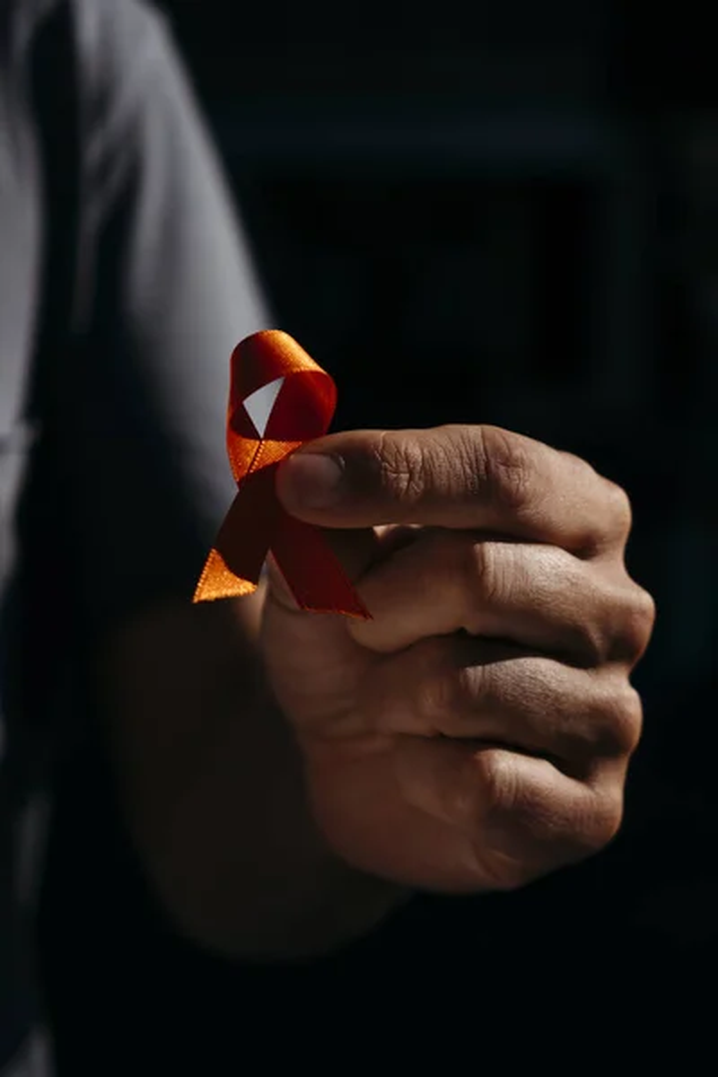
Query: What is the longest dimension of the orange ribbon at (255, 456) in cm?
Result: 5.3cm
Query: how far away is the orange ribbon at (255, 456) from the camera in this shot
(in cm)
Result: 45.3cm
